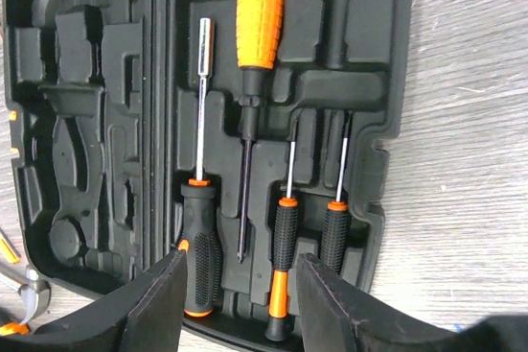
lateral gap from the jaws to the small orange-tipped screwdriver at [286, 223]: right: 1 inch
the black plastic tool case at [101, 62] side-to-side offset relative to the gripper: left: 4 inches
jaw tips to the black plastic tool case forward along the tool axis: 7 inches
